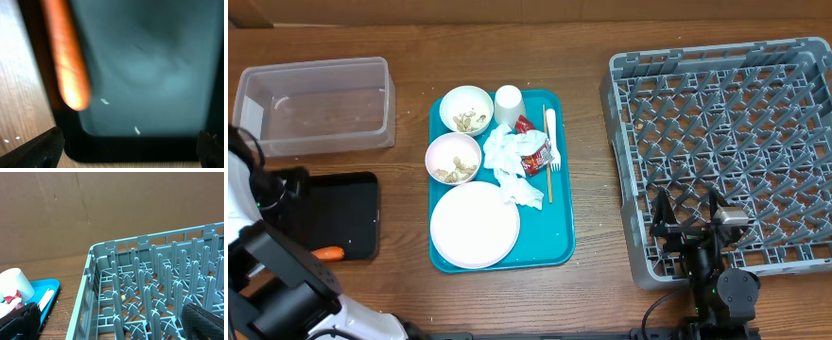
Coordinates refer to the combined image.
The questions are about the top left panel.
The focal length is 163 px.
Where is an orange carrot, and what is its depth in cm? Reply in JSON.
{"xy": [65, 52], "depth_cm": 16.7}
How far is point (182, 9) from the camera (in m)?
0.15
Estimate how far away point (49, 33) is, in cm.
17.0
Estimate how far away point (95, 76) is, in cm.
19.2
